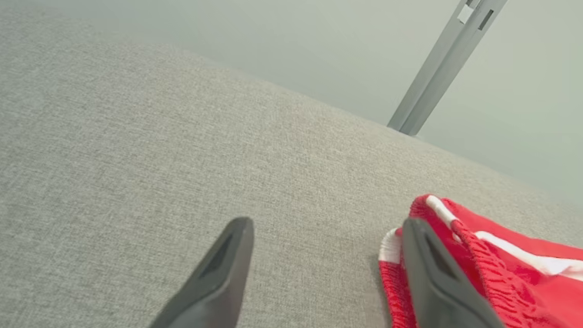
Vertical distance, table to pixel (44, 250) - 0 millimetres
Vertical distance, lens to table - 159 millimetres
